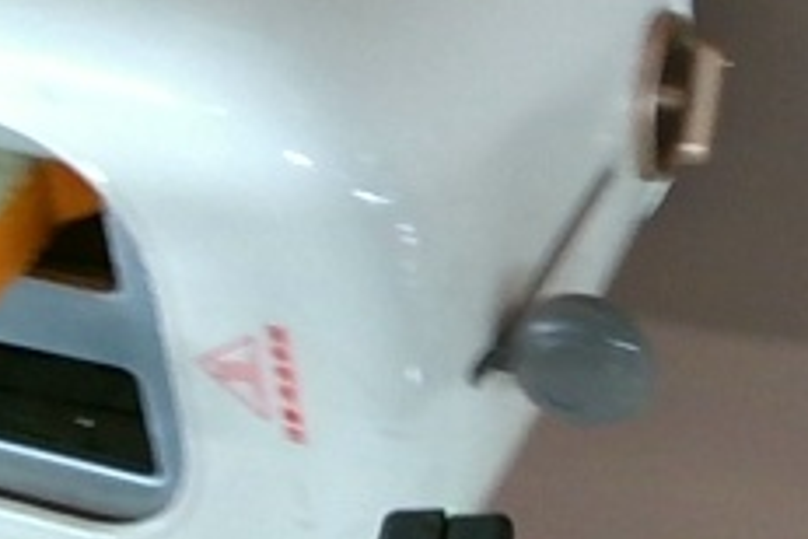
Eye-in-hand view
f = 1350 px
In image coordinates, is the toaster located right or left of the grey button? Left.
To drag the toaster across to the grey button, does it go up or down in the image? Down.
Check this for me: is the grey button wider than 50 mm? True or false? False.
